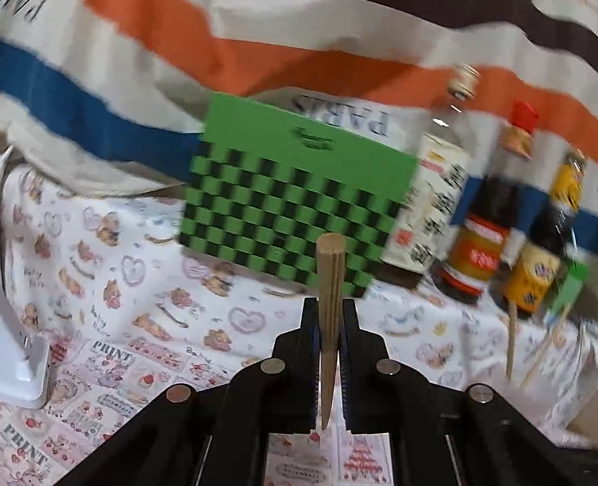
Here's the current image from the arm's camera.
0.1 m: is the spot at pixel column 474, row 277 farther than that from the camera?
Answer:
yes
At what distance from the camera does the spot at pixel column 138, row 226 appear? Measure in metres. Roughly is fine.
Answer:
0.27 m
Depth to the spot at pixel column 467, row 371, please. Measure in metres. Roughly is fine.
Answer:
0.33 m
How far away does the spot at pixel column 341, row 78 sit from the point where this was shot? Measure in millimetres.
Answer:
309 mm
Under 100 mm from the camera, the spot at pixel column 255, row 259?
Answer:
no
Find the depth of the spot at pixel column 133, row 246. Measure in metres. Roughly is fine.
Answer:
0.28 m
